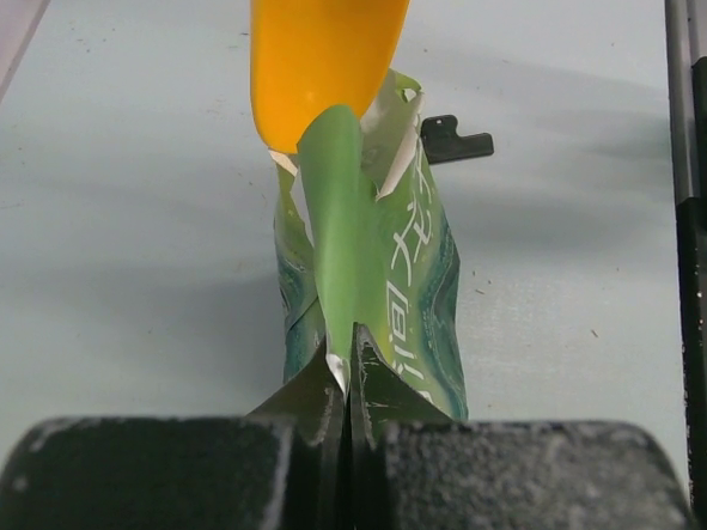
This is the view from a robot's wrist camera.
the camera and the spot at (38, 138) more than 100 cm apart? no
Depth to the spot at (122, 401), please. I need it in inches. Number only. 15
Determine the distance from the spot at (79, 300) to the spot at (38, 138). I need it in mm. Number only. 191
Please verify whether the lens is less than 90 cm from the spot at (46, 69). yes
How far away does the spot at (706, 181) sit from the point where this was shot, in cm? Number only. 45
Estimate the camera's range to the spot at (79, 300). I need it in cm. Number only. 42
